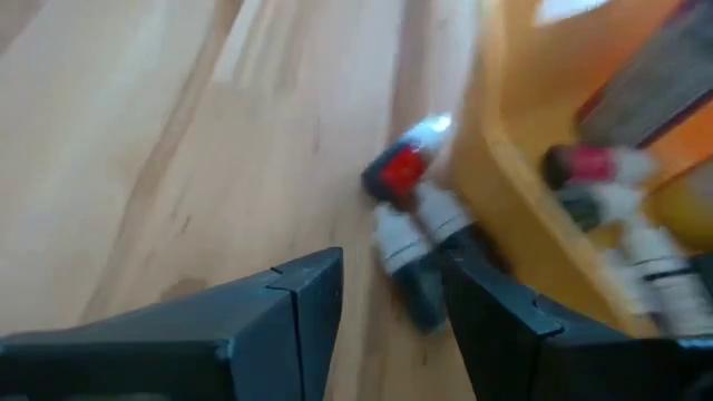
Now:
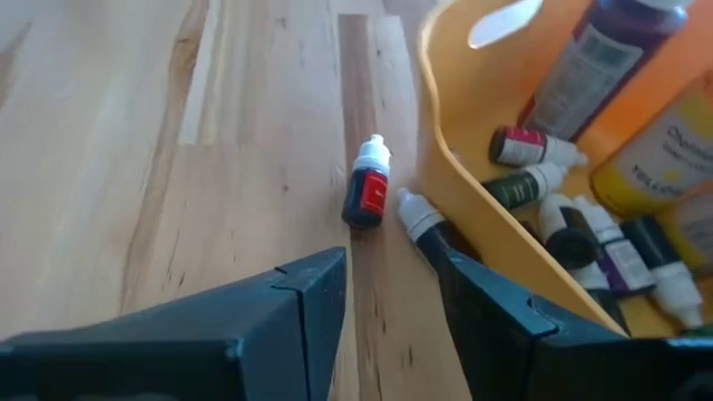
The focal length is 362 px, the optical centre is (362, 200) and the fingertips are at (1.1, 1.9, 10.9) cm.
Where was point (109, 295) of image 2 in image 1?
[105, 230]
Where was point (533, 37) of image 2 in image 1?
[615, 15]
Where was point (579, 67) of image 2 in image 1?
[668, 59]
